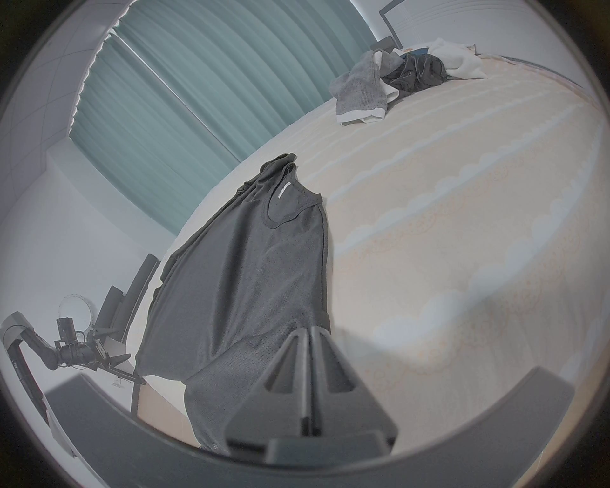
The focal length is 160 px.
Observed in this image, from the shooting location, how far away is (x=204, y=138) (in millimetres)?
1291

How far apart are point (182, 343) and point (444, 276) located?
0.284m

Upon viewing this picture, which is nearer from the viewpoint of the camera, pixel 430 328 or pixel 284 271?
pixel 430 328

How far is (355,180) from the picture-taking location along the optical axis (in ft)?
0.562

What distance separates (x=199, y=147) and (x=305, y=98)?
112.5 cm

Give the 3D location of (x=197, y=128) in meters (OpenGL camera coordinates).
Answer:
(-1.032, 1.118, -1.212)

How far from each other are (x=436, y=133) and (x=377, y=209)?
0.137 m

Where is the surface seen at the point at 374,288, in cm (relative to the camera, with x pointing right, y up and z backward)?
(4.3, -2.7, -9.5)

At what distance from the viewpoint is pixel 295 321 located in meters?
0.101

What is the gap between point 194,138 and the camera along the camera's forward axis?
4.174ft

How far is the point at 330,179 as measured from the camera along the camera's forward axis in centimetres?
20.3

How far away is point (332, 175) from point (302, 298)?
6.48 inches

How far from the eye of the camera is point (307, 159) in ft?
0.979

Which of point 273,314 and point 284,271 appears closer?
point 273,314

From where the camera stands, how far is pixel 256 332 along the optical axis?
11.7 cm

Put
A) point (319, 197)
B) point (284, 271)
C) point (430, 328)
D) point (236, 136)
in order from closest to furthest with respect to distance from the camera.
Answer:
point (430, 328), point (284, 271), point (319, 197), point (236, 136)

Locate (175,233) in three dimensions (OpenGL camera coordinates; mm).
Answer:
(-2036, 175, -2184)

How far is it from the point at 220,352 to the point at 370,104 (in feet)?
1.461

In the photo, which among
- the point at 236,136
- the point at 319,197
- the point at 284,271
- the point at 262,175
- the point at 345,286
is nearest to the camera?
the point at 345,286

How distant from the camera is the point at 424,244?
9.0cm

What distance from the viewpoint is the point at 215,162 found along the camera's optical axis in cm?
149.1

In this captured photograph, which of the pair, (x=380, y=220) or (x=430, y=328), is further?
(x=380, y=220)
